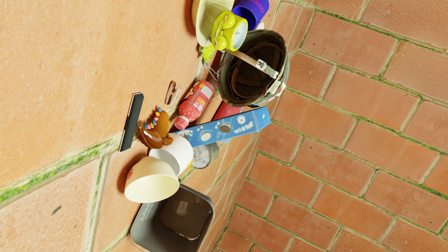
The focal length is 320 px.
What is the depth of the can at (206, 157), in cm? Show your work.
Endpoints: (193, 154), (218, 154)
Actual size: about 8.2 cm
Size in the image = 218 - 193 = 25 px
Depth = focal length * actual size / size in the image = 320 * 8.2 / 25 = 105.0 cm
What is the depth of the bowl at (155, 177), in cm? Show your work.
Endpoints: (125, 184), (179, 184)
Actual size: about 12.3 cm
Size in the image = 179 - 125 = 54 px
Depth = focal length * actual size / size in the image = 320 * 12.3 / 54 = 72.9 cm
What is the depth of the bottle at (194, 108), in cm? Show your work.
Endpoints: (208, 82), (177, 128)
Actual size: about 14.3 cm
Size in the image = sqrt((208 - 177)^2 + (128 - 82)^2) = 55 px
Depth = focal length * actual size / size in the image = 320 * 14.3 / 55 = 83.2 cm
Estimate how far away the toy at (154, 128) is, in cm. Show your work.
Endpoints: (158, 107), (158, 148)
Actual size: about 8.8 cm
Size in the image = 148 - 107 = 41 px
Depth = focal length * actual size / size in the image = 320 * 8.8 / 41 = 68.7 cm
